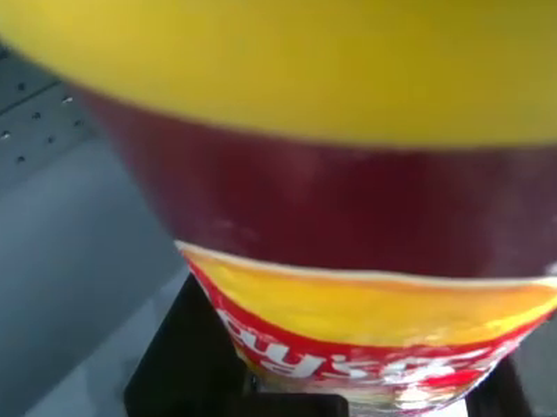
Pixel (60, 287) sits 29.7 centimetres from the camera.
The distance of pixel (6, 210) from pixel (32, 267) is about 5.8 centimetres.
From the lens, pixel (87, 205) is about 33.9 centimetres away.
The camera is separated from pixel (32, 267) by 30.7 centimetres.
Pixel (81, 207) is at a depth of 33.8 centimetres.
